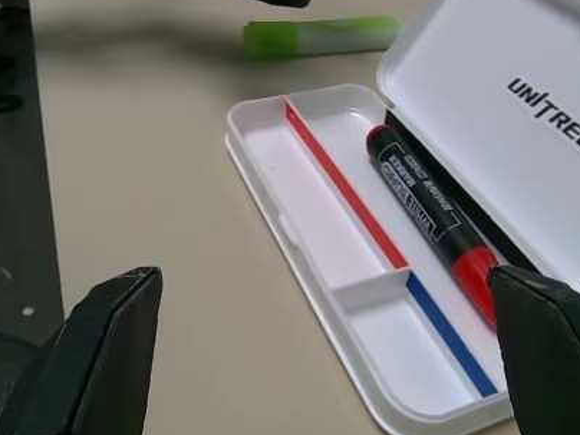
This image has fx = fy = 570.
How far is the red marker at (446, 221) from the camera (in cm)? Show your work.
Real size ≈ 1.8 cm
Edge pixels: (425, 237), (460, 212)
Size in the image = √((460 − 425)² + (237 − 212)²) = 43 px
Depth = focal length × real size ÷ size in the image = 570 × 1.8 ÷ 43 = 23.9 cm
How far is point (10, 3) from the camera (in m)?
2.12
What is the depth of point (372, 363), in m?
0.19
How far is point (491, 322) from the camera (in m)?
0.21
